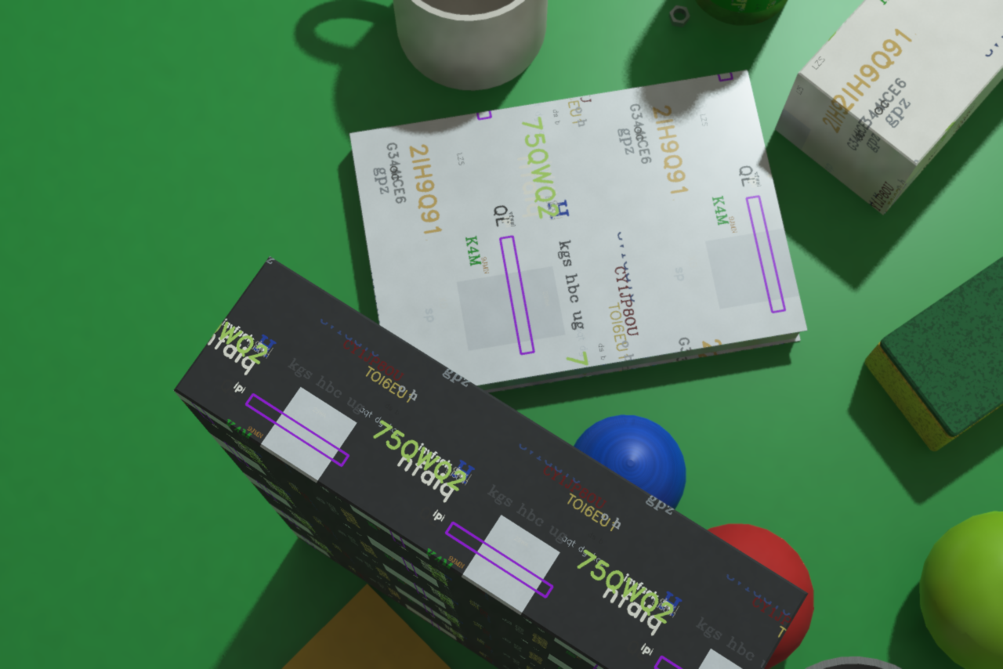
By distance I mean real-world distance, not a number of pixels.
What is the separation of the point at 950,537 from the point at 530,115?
293mm

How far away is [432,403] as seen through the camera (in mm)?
489

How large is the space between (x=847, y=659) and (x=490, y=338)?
23.4cm

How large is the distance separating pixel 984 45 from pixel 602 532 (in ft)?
1.36

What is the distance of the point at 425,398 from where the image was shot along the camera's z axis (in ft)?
1.61

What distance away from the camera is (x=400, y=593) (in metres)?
0.71

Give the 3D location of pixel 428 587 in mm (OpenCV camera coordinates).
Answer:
(-27, 92, 587)

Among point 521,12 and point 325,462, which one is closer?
point 325,462

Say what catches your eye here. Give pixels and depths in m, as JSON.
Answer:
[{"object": "box", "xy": [468, 499], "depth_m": 0.481}]

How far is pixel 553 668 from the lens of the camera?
0.57 meters

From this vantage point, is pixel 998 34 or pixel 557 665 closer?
pixel 557 665

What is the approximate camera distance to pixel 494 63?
2.703 feet

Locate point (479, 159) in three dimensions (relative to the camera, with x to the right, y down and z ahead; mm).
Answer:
(-11, -89, 819)

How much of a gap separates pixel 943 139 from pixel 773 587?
1.296ft

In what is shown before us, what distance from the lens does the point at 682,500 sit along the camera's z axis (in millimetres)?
793

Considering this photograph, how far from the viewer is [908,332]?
773 millimetres

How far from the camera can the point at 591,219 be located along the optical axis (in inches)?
31.92

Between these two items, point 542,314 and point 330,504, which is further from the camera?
point 542,314
